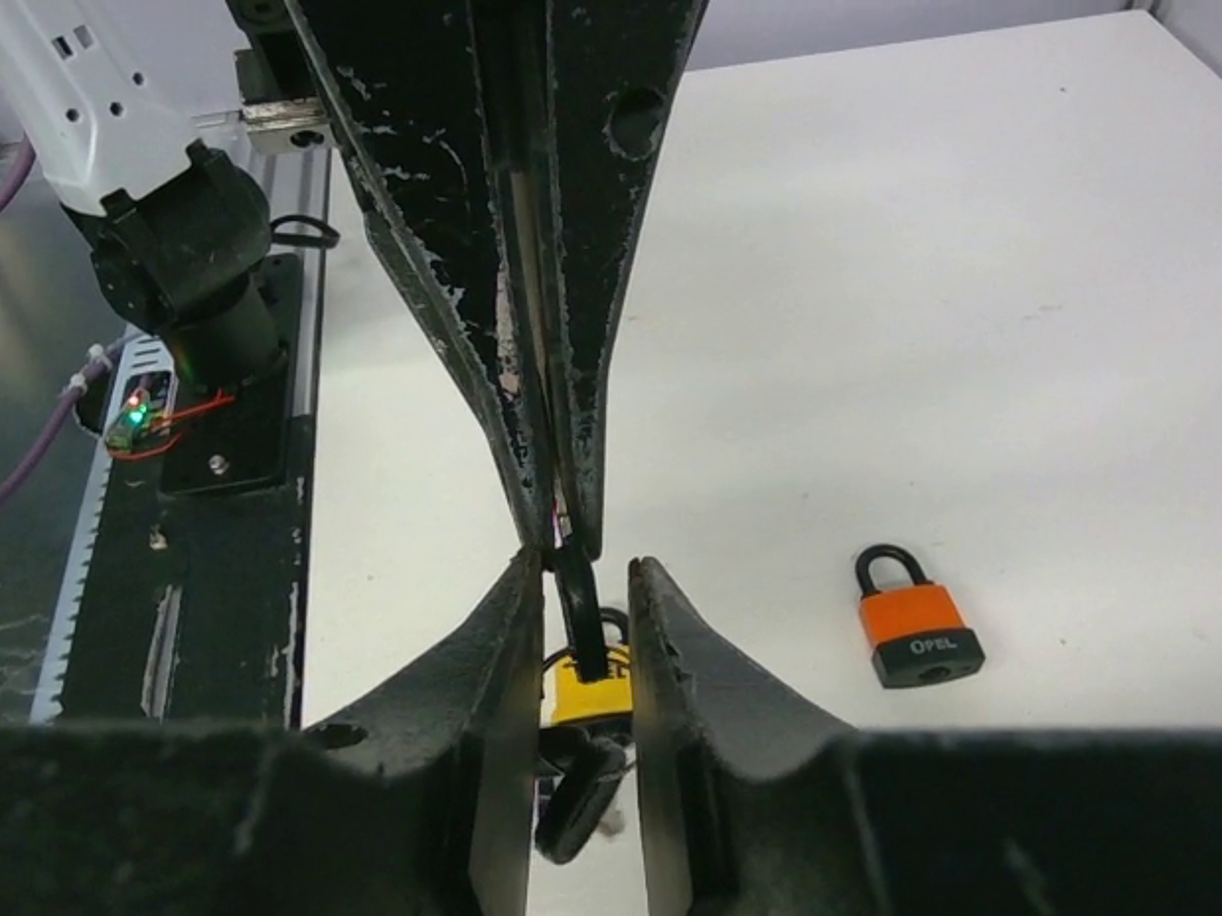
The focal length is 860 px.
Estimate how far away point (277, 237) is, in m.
0.608
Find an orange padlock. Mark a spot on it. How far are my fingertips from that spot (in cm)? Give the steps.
Where the fingertips would meet: at (584, 573), depth ≈ 15.0 cm
Orange padlock: at (926, 650), depth ≈ 37.9 cm
Forward = object depth − fingertip depth = 37.9 − 15.0 = 22.9 cm
Right of the fingertips ≈ 15.0 cm
Down from the fingertips ≈ 6.1 cm
Distance = √(forward² + right² + down²) = √(22.9² + 15.0² + 6.1²) = 28.0 cm
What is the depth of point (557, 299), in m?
0.124
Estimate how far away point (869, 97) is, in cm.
67.7
